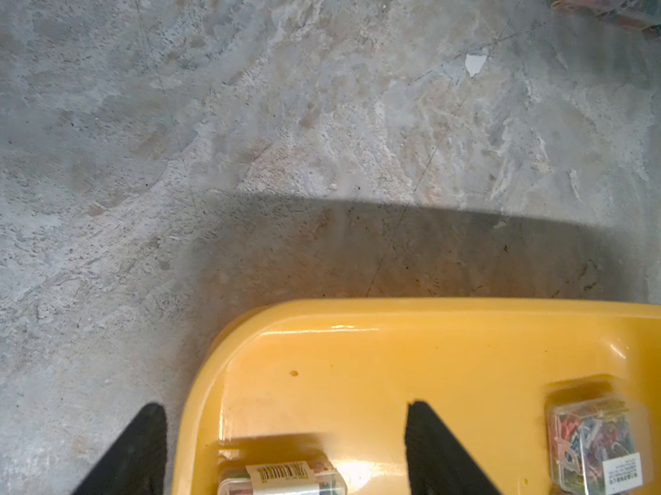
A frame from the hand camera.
**Question:** the yellow tray at (321, 370) less than 9 cm from the end effector fingertips
Yes or no?
**Answer:** No.

